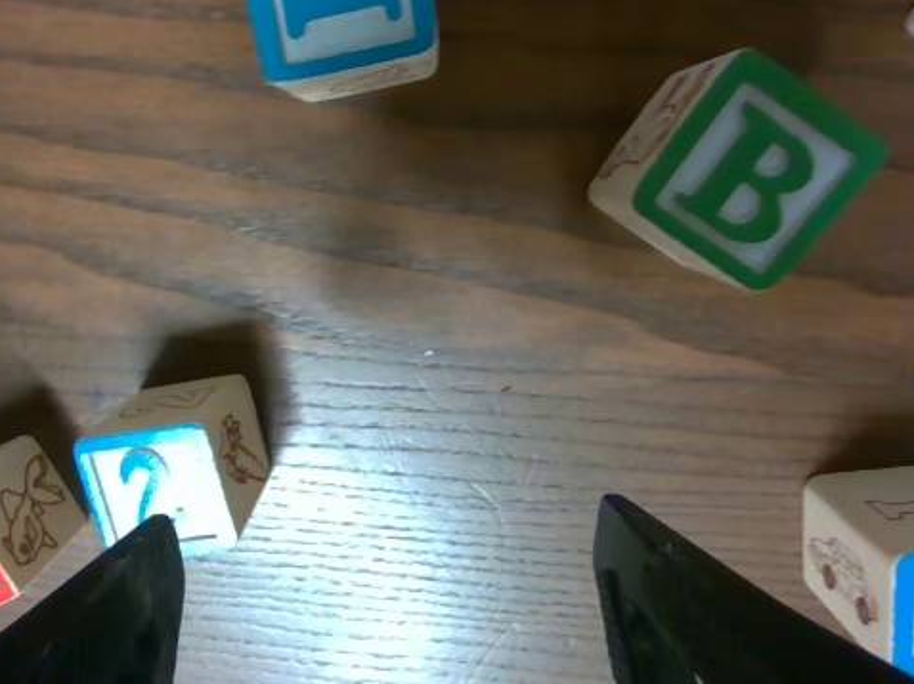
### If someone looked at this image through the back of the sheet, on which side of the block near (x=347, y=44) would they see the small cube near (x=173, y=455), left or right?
Right.

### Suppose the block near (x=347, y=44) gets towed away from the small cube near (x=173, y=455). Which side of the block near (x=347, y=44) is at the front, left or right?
Right.

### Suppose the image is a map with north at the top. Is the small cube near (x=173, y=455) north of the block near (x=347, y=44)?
No.

